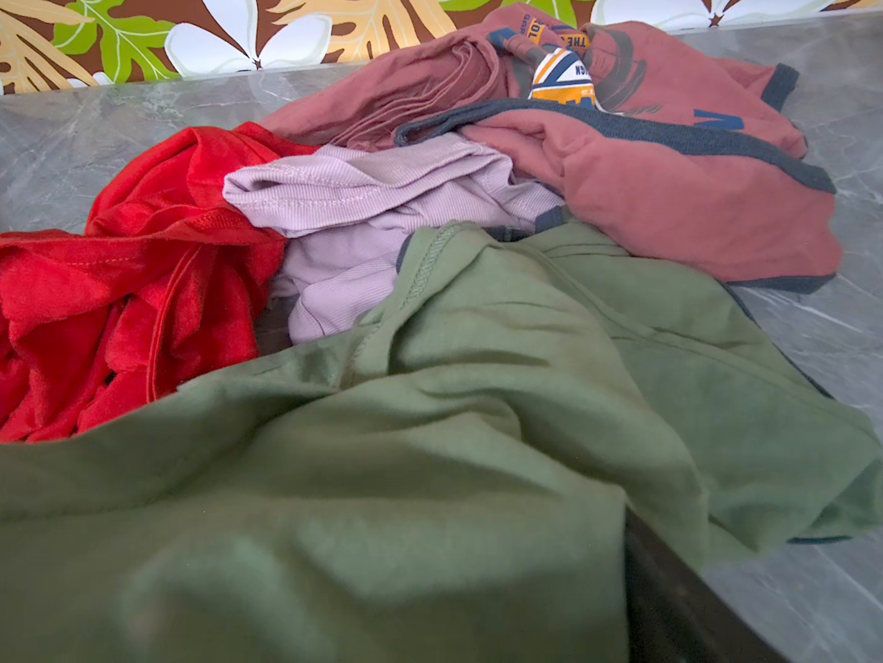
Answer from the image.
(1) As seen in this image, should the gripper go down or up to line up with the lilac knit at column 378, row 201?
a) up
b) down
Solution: a
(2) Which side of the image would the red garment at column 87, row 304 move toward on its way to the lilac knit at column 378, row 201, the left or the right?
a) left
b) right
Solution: b
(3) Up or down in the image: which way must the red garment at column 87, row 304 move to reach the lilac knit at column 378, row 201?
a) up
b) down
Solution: a
